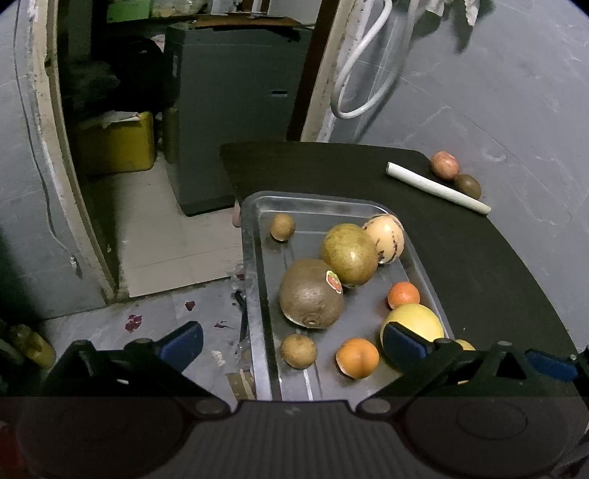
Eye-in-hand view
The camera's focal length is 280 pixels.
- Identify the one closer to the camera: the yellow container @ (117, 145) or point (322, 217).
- point (322, 217)
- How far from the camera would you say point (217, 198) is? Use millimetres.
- about 1314 mm
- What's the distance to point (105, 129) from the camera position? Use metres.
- about 1.143 m
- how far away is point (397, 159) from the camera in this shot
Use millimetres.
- about 540 mm
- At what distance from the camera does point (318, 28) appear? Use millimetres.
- about 639 mm
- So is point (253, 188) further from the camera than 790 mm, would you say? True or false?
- false
